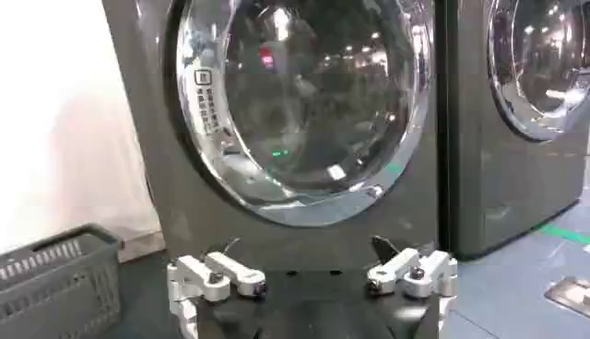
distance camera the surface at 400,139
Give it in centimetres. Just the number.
62.1
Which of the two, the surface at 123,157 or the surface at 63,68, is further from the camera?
surface at 123,157
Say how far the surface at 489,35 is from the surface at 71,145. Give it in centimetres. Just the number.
133.9
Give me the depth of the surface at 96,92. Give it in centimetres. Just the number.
110.9
